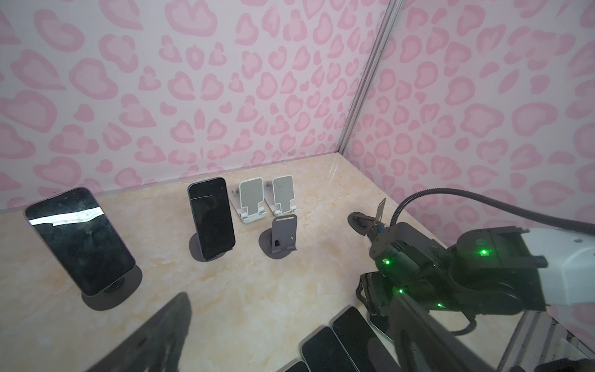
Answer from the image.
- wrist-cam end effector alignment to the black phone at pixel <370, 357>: Right 14.9 cm; down 33.8 cm
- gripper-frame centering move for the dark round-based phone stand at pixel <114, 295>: Left 30.3 cm; down 23.6 cm
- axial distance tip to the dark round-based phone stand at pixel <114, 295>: 18.9 cm
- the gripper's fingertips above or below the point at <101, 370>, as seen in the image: Above
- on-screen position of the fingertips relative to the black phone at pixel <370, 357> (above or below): Above
